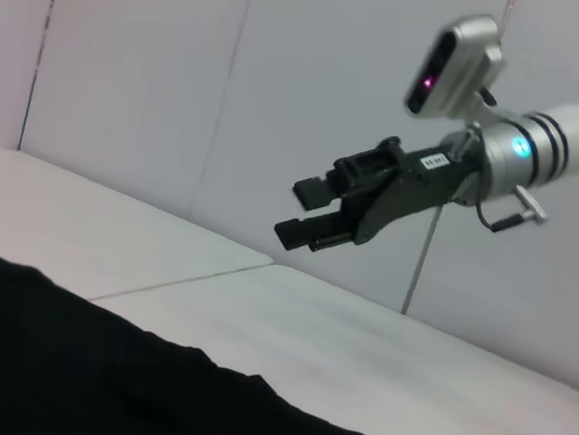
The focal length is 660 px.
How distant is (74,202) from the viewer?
926 millimetres

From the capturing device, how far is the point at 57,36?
3.645 feet

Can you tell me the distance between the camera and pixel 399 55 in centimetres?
88.0

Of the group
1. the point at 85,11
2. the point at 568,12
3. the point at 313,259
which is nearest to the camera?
the point at 568,12

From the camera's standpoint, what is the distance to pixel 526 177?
52.8cm

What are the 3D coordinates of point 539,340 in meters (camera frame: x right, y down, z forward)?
(0.307, 0.151, 0.817)

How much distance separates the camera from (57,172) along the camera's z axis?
1.085 metres

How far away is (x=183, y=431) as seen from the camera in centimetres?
43.3

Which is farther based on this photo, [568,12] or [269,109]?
[269,109]

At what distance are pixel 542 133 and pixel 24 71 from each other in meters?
0.888

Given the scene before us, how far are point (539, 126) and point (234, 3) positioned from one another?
581 mm

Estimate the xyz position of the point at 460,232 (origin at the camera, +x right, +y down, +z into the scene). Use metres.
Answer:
(0.222, 0.019, 0.853)

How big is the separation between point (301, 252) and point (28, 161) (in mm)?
494

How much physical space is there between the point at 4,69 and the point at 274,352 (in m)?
0.741

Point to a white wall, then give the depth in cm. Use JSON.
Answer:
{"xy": [274, 75], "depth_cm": 95.7}

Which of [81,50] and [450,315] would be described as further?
[81,50]

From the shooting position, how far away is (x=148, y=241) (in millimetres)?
852

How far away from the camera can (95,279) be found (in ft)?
2.184
